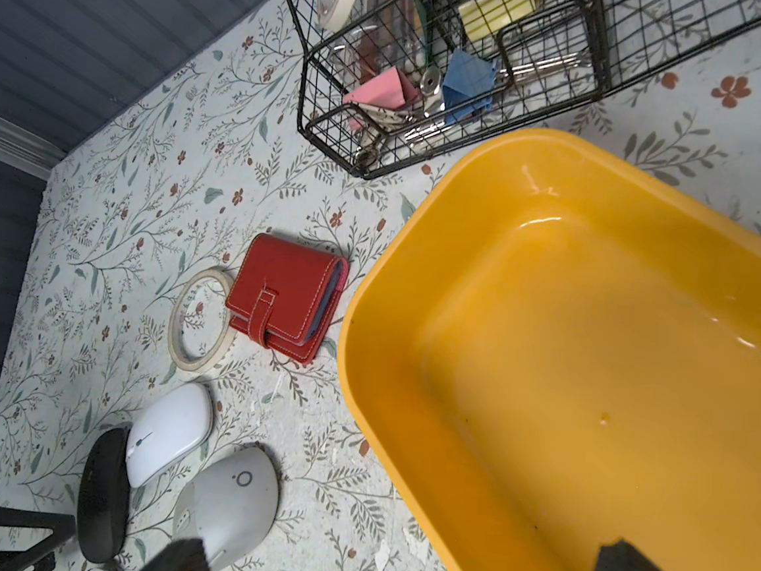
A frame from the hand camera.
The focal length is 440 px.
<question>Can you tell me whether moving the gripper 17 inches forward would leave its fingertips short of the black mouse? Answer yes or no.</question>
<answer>No</answer>
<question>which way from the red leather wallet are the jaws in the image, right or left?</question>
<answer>Right</answer>
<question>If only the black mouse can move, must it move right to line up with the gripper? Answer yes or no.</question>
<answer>Yes</answer>
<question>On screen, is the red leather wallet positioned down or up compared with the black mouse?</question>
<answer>Up</answer>
